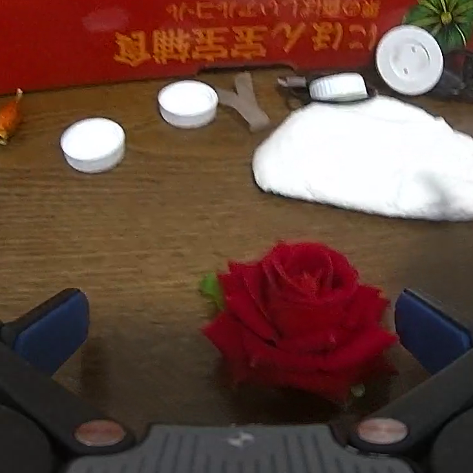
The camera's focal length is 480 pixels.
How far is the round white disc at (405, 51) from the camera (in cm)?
27.9
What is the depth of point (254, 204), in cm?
20.5
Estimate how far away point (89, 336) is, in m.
0.155
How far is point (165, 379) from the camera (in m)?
0.146
